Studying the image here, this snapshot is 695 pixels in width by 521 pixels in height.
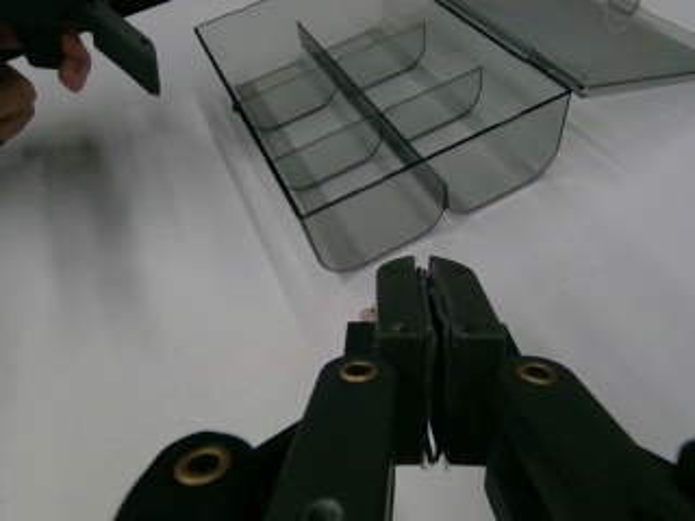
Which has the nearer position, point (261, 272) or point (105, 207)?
point (261, 272)

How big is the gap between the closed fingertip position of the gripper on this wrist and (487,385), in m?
0.044

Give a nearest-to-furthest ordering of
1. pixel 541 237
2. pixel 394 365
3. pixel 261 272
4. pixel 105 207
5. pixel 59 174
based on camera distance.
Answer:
pixel 394 365 → pixel 541 237 → pixel 261 272 → pixel 105 207 → pixel 59 174

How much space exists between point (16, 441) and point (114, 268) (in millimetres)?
86

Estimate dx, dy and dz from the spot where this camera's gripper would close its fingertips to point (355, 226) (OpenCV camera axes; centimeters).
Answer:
(-1.2, -2.0, 7.6)

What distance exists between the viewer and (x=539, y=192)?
0.214 metres

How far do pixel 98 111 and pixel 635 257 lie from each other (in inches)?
13.60

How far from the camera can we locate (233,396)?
0.188 metres

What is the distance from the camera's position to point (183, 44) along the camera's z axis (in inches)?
14.73

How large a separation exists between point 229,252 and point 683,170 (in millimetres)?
214

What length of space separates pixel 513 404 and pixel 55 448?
0.199m

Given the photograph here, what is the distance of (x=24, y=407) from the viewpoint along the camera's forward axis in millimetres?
208

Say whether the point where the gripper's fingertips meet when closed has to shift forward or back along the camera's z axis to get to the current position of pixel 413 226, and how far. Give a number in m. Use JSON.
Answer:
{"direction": "forward", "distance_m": 0.093}

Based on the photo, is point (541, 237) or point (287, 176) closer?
point (541, 237)

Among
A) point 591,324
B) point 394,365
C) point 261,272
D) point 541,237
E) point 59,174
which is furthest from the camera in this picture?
point 59,174

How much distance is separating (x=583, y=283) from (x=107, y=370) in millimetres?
202

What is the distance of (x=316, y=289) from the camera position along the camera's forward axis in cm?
21.0

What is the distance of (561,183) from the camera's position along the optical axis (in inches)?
8.43

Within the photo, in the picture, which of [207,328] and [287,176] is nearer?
[207,328]

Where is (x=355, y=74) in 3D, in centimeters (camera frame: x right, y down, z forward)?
(0.5, -11.0, 27.8)

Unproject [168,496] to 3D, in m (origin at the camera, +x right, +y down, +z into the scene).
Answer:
(-0.019, 0.025, 0.052)

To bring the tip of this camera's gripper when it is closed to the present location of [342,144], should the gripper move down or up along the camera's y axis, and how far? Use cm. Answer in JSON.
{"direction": "up", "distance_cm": 6.4}

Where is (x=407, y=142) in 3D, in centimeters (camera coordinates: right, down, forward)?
(2.9, -5.7, 22.6)

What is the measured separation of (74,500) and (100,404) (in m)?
0.036

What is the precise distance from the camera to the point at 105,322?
0.741 feet

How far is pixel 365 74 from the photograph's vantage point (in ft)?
0.923

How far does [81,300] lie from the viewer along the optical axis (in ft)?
0.779
